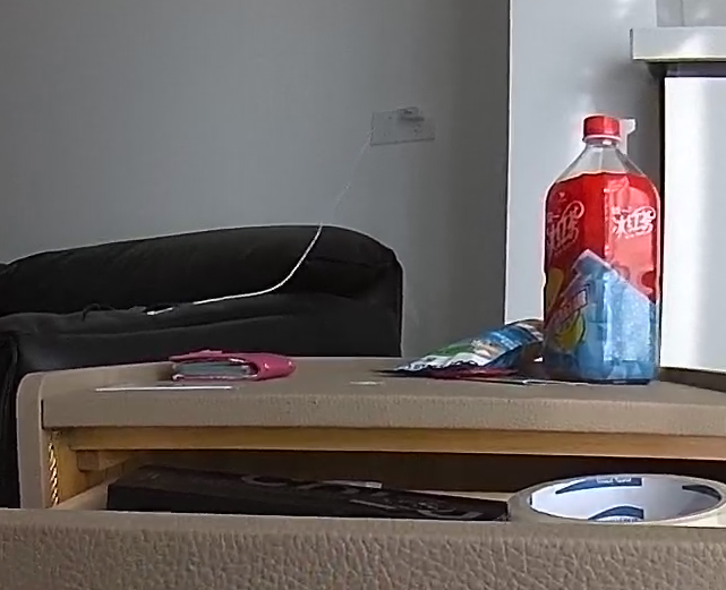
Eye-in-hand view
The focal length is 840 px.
What's the distance from my viewpoint to the red drink bottle? Answer in millimetres. Don't guess: give "missing" if it isn't shown. 603 millimetres
Say which is nearer to the lens: the spot at pixel (x=343, y=176) or the spot at pixel (x=102, y=45). the spot at pixel (x=343, y=176)
Check which of the spot at pixel (x=460, y=586) and the tape roll is farther from the camera. Don't guess: give "missing" if it isn't shown. the tape roll
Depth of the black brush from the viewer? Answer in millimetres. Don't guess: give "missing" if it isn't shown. missing
What's the depth to the spot at pixel (x=677, y=161)? Answer in millimetres. 1132 millimetres
